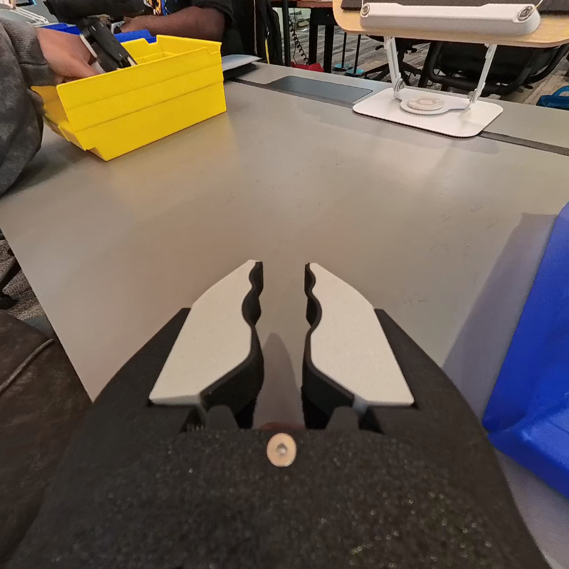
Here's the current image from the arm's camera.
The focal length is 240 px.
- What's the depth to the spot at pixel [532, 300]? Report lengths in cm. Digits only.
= 18.4
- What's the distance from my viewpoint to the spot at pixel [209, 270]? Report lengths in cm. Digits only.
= 24.0
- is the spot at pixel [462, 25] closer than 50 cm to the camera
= Yes.
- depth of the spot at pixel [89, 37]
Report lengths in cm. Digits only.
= 36.0
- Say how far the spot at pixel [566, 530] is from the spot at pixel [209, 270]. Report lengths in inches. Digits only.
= 11.2
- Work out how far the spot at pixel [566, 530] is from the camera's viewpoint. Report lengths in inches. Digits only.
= 4.7
